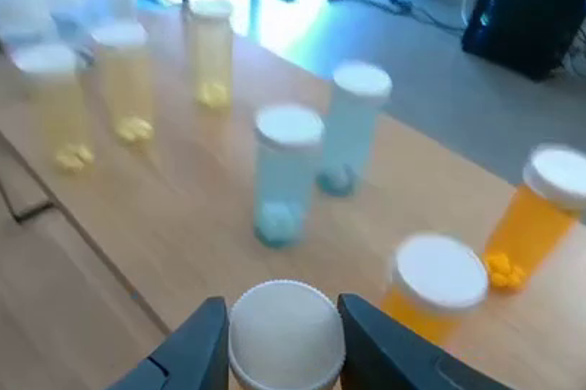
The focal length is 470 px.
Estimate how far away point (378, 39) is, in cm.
248.1
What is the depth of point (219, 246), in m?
0.222
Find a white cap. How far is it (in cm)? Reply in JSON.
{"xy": [285, 324], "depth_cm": 10.3}
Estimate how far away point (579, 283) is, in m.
0.211
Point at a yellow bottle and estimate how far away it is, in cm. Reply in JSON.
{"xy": [437, 288], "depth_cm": 13.3}
